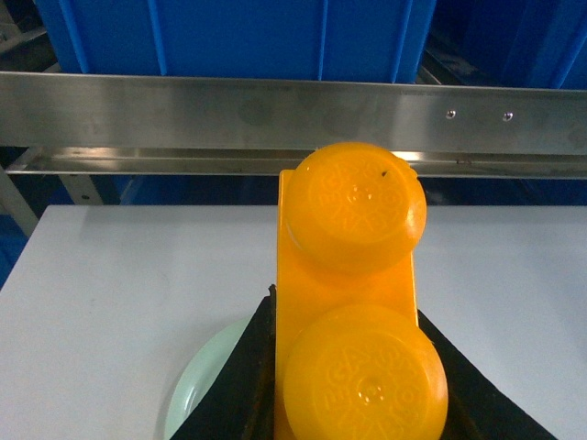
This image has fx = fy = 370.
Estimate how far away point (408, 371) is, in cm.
6.1
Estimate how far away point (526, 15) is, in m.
0.33
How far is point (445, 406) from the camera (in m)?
0.06
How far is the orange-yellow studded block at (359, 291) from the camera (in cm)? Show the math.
Physical size: about 2.8 cm
Endpoints: (276, 291), (415, 291)
Apparent size = 415 - 276 = 139 px
Depth = focal length * physical size / apparent size = 370 * 2.8 / 139 = 7.5 cm
